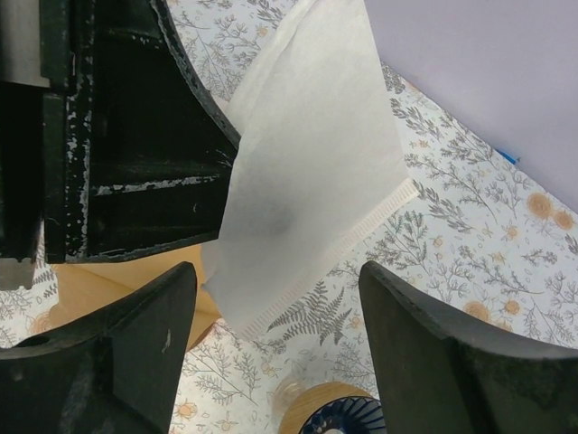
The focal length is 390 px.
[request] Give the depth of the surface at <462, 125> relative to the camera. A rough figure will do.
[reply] 0.61 meters
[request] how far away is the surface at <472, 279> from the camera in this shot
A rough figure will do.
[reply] 0.53 meters
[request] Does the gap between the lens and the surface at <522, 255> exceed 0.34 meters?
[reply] Yes
